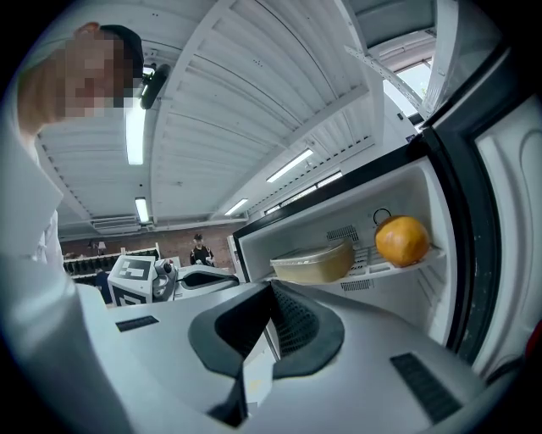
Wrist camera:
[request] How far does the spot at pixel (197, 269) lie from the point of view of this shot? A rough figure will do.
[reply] Looks like 0.2 metres.
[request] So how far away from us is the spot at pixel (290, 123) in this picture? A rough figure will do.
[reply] Looks like 1.9 metres.
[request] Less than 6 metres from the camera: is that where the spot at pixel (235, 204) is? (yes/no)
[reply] yes
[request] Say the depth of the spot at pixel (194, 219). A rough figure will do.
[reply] 4.0 metres or so.
